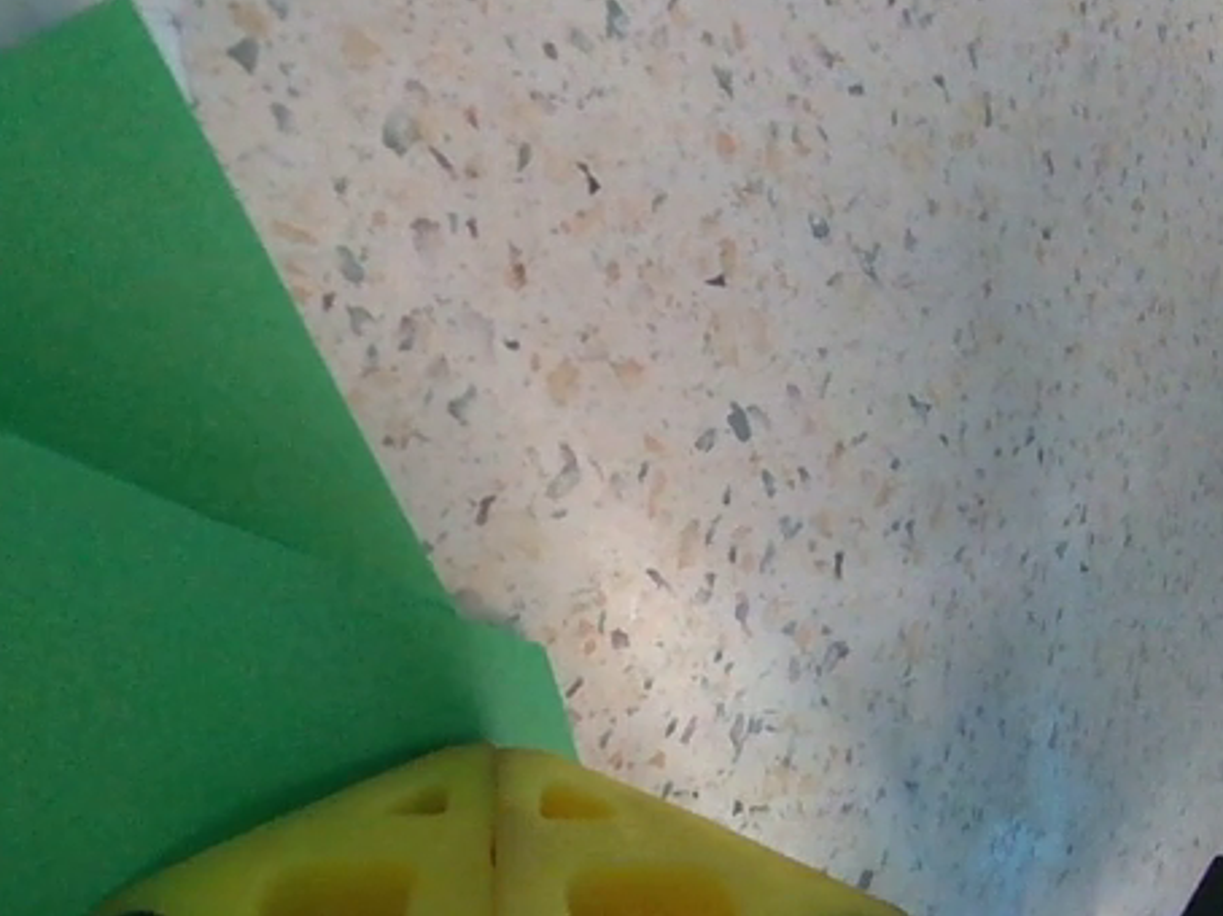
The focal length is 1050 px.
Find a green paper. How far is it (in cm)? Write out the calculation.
Position in the image: (25, 243)
Endpoints: (19, 432), (169, 77)
Apparent span = sqrt((169 - 19)^2 + (432 - 77)^2) = 385 px
Actual span: about 2.5 cm
Depth = focal length * actual span / apparent span = 1050 * 2.5 / 385 = 6.8 cm
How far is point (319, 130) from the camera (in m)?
0.08
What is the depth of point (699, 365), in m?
0.11
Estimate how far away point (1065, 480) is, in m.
0.18
